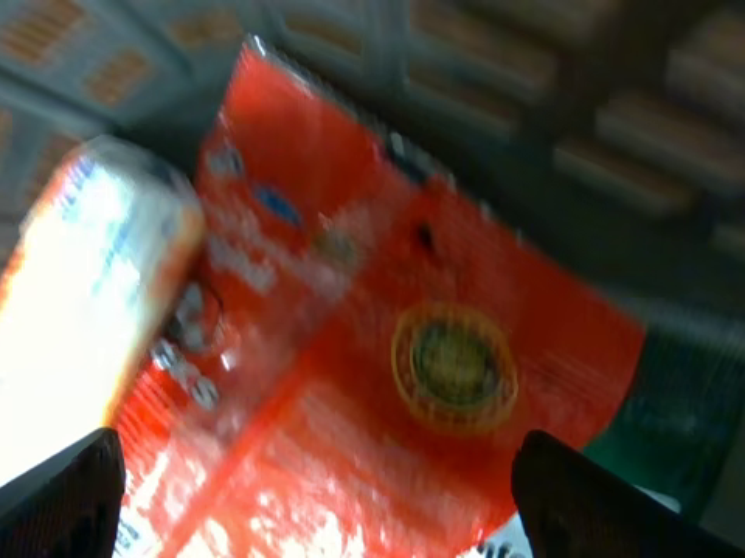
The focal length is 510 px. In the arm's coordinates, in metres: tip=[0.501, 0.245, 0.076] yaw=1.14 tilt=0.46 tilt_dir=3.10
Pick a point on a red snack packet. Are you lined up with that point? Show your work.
Red snack packet: pixel (404, 341)
Where the gripper would land: (322, 432)
Gap right in the picture ≈ 0.016 m
Gap up in the picture ≈ 0.020 m
Picture right, in the arm's axes = (cos(yaw), sin(yaw)) = (cos(1.14), sin(1.14)) = (0.418, 0.909)
Picture up, in the arm's axes = (-sin(yaw), cos(yaw)) = (-0.909, 0.418)
Move = gap right × picture right + gap up × picture up = 0.016 × (0.418, 0.909) + 0.020 × (-0.909, 0.418) = (-0.011, 0.023) m
Goal = tip + move = (0.501, 0.245) + (-0.011, 0.023) = (0.490, 0.268) m
Distance to move = √((-0.011)² + 0.023²) = 0.025 m
Lined up (within 0.02 m)? 0.025 ≥ 0.02, so no
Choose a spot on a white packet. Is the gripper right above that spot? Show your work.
White packet: pixel (62, 324)
Where the gripper would land: (322, 432)
Gap right in the picture ≈ -0.048 m
Gap up in the picture ≈ 0.024 m
Picture right, in the arm's axes = (cos(yaw), sin(yaw)) = (cos(1.14), sin(1.14)) = (0.418, 0.909)
Picture up, in the arm's axes = (-sin(yaw), cos(yaw)) = (-0.909, 0.418)
Move = gap right × picture right + gap up × picture up = -0.048 × (0.418, 0.909) + 0.024 × (-0.909, 0.418) = (-0.042, -0.034) m
Goal = tip + move = (0.501, 0.245) + (-0.042, -0.034) = (0.459, 0.211) m
Distance to move = √((-0.042)² + (-0.034)²) = 0.054 m
Lined up (within 0.02 m)? 0.054 ≥ 0.02, so no
